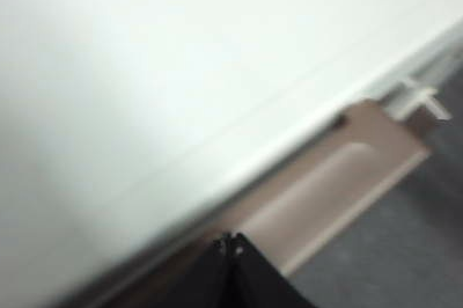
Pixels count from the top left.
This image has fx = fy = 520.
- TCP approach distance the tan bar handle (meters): 0.041
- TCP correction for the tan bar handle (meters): right 0.032; up 0.008
